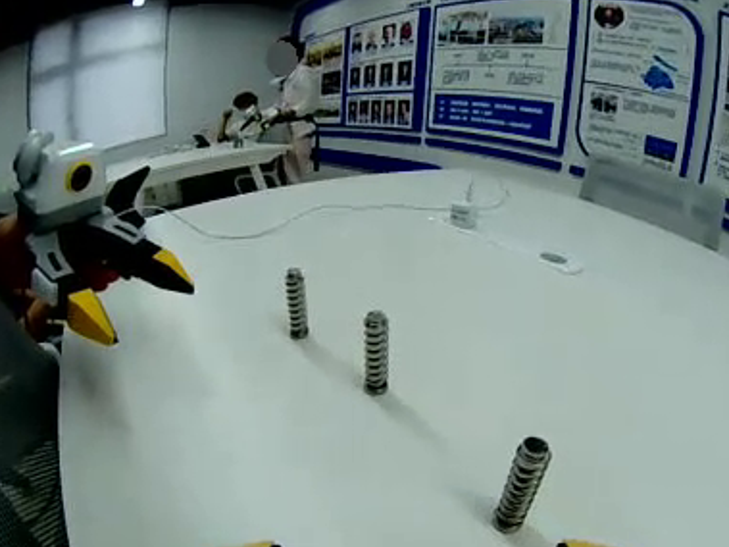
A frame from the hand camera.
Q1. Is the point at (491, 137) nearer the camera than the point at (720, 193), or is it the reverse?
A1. Looking at the point at (491, 137) and the point at (720, 193), what sits nearer the lens is the point at (720, 193).

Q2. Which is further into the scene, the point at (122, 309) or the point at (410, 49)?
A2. Of the point at (122, 309) and the point at (410, 49), the more distant from the viewpoint is the point at (410, 49).

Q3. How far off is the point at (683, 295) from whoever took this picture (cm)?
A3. Measured from the camera, the point at (683, 295) is 44.4 centimeters away.

